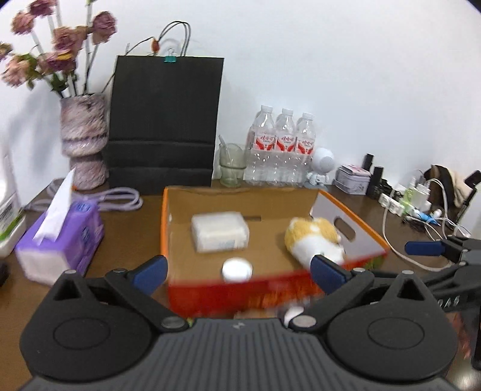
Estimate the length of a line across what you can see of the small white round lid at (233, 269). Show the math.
Actual size ≈ 4.4 cm
Edge pixels: (221, 269), (252, 269)
Apparent size = 252 − 221 = 31 px
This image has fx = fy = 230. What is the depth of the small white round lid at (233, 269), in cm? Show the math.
Depth = focal length × actual size / apparent size = 230 × 4.4 / 31 = 32.6 cm
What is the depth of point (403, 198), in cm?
61.7
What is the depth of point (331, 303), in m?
0.069
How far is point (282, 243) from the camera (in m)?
0.403
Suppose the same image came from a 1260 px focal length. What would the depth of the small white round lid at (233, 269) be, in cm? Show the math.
Depth = focal length × actual size / apparent size = 1260 × 4.4 / 31 = 178.8 cm
